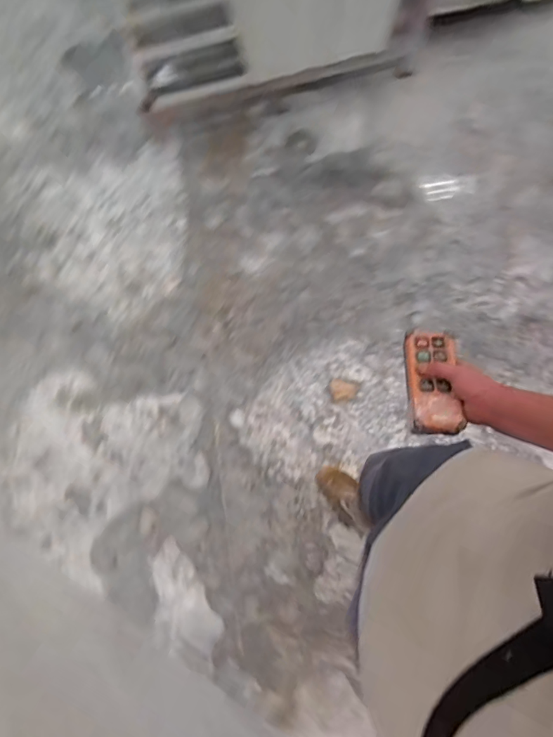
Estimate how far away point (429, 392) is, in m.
0.616
